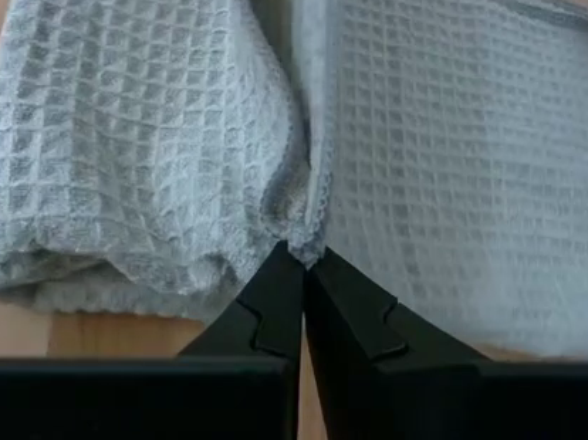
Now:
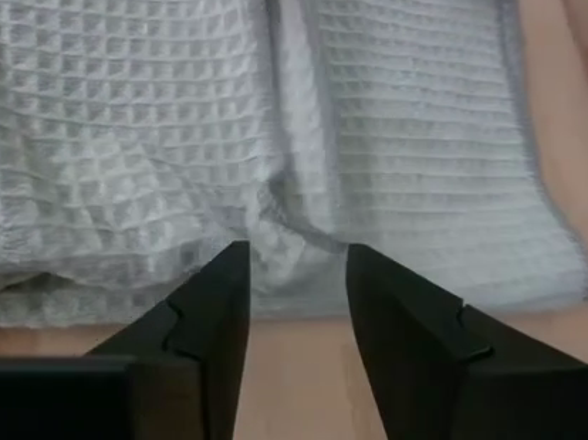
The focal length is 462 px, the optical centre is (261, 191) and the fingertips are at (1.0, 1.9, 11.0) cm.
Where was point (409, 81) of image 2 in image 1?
[532, 129]
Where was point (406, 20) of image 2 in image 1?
[530, 70]
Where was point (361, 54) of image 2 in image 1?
[487, 100]
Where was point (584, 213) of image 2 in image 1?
out of view
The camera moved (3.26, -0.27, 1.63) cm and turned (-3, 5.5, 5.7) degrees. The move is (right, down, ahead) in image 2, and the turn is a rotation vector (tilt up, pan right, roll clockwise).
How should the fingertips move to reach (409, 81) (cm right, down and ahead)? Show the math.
Match in image 1: (532, 129)
Lens distortion: small
Without the rotation = (532, 129) rotated by (3, -5.5, -5.7) degrees = (469, 84)
Parallax in x = 469 - 409 = 60 px
Pixels from centre = 469 - 261 = 208 px
Depth = (focal length × move right - pixels from centre × move ahead) / parallax = (462 × 3.26 - 208 × 1.63) / 60 = (1506.12 - 339.04) / 60 = 1167.08 / 60 = 19.5 cm
Right of the camera = (x - centre x) × depth / focal length = (409 - 261) × 19.5 / 462 = 6.2 cm
Down from the camera = (y - centre y) × depth / focal length = (81 - 191) × 19.5 / 462 = -4.6 cm
Offset = (right, down, depth) - fingertips = (6.2, -4.6, 19.5) - (1.0, 1.9, 11.0) = (5.2, -6.5, 8.5) cm
Between the fingers? no
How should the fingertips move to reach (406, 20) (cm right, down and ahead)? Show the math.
Match in image 1: (530, 70)
Lens distortion: small
Without the rotation = (530, 70) rotated by (3, -5.5, -5.7) degrees = (464, 27)
Parallax in x = 464 - 406 = 58 px
Pixels from centre = 464 - 261 = 203 px
Depth = (focal length × move right - pixels from centre × move ahead) / parallax = (462 × 3.26 - 203 × 1.63) / 58 = (1506.12 - 330.89) / 58 = 1175.23 / 58 = 20.3 cm
Right of the camera ≈ 6.5 cm
Down from the camera ≈ -7.6 cm
Offset = (right, down, depth) - fingertips = (6.5, -7.6, 20.3) - (1.0, 1.9, 11.0) = (5.5, -9.5, 9.3) cm
Between the fingers? no
